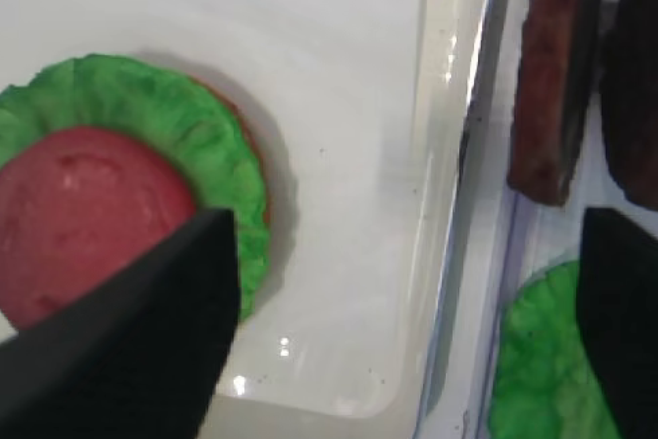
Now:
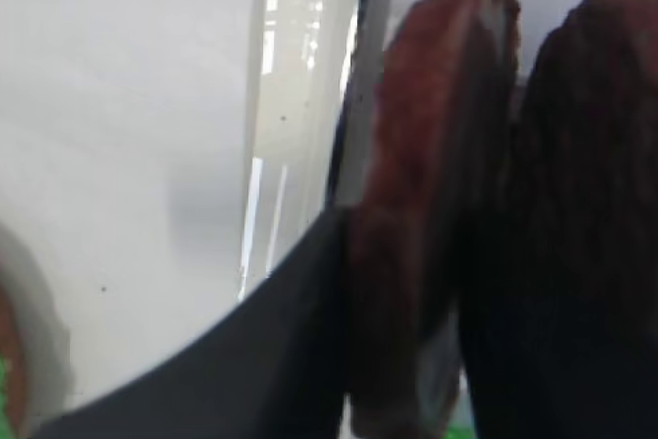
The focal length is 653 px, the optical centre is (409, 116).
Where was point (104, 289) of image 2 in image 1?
[321, 151]
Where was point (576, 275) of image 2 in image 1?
[644, 89]
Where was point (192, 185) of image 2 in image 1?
[380, 79]
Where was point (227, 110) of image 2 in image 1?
[404, 26]
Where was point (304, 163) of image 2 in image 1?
[456, 63]
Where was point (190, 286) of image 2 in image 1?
[377, 152]
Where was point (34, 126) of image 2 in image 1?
[283, 37]
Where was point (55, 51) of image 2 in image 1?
out of view
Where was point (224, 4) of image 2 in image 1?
out of view
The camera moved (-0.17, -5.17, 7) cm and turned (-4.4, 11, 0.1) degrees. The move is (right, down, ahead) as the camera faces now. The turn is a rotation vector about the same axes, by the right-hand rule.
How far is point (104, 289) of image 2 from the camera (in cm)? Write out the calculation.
In image 1: (321, 151)
Lens distortion: small
Without the rotation = (321, 151) rotated by (4.4, -11, -0.1) degrees = (188, 101)
Shift in y = 101 - 289 = -188 px
Pixels from centre = 101 - 116 = -15 px
Depth = (focal length * move down - pixels from centre * move ahead) / shift = (653 * (-5.17) - (-15) * 7) / (-188) = (-3376.01 - (-105)) / (-188) = -3271.01 / (-188) = 17.4 cm
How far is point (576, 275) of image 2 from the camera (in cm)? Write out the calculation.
In image 1: (644, 89)
Lens distortion: small
Without the rotation = (644, 89) rotated by (4.4, -11, -0.1) degrees = (511, 41)
Shift in y = 41 - 275 = -234 px
Pixels from centre = 41 - 116 = -75 px
Depth = (focal length * move down - pixels from centre * move ahead) / shift = (653 * (-5.17) - (-75) * 7) / (-234) = (-3376.01 - (-525)) / (-234) = -2851.01 / (-234) = 12.2 cm
